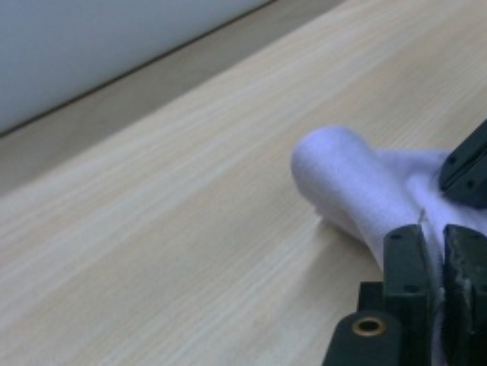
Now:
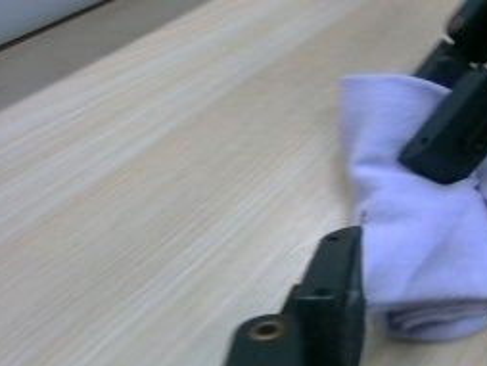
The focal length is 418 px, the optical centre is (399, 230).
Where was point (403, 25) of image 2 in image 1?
[446, 65]
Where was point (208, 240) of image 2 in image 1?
[273, 259]
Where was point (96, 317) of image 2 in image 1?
[182, 321]
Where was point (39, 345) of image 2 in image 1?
[137, 343]
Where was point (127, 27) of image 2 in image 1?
[204, 66]
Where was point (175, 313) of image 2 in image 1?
[246, 321]
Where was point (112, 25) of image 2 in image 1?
[192, 65]
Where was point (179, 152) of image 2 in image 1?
[249, 179]
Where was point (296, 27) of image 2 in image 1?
[349, 66]
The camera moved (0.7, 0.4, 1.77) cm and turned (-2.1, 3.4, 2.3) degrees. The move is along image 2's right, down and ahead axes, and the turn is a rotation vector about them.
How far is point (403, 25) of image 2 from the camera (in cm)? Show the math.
Match in image 1: (446, 65)
Lens distortion: small
With the camera's turn undone = (446, 65) rotated by (2.1, -3.4, -2.3) degrees = (415, 47)
Disparity in y = 47 - 25 = 22 px
Pixels from centre = 47 - 230 = -183 px
Depth = (focal length * move down - pixels from centre * move ahead) / disparity = (418 * 0.4 - (-183) * 1.77) / 22 = (167.2 - (-323.91)) / 22 = 491.11 / 22 = 22.3 cm
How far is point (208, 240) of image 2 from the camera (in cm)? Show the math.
Match in image 1: (273, 259)
Lens distortion: small
With the camera's turn undone = (273, 259) rotated by (2.1, -3.4, -2.3) degrees = (247, 250)
Disparity in x = 247 - 208 = 39 px
Pixels from centre = 247 - 399 = -152 px
Depth = (focal length * move right - pixels from centre * move ahead) / disparity = (418 * 0.7 - (-152) * 1.77) / 39 = (292.6 - (-269.04)) / 39 = 561.64 / 39 = 14.4 cm
